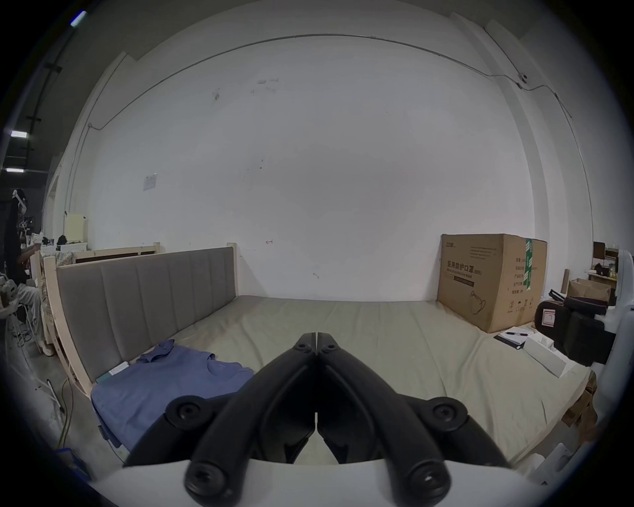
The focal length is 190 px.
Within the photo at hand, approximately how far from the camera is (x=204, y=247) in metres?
1.32

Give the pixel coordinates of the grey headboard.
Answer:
(146,294)

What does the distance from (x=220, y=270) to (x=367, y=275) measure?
96.3 cm

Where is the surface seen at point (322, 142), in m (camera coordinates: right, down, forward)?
(0.035, -0.807, 1.200)

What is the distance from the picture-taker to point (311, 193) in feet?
4.06

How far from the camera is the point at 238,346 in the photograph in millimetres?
626

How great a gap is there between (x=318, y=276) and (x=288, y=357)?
1.20 metres

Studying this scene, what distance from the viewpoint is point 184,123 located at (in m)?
1.25

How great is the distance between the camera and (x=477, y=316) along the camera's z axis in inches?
28.77

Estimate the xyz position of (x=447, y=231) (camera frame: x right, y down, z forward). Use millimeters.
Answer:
(976, -170, 1184)

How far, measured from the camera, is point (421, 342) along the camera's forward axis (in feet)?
2.16

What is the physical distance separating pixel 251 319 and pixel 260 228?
65.1 cm

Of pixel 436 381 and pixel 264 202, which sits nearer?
pixel 436 381

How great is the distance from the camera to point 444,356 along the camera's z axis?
52.7 centimetres

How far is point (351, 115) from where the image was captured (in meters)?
1.17

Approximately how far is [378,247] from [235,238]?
1.02 m

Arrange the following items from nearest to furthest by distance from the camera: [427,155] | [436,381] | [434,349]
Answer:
[436,381], [434,349], [427,155]
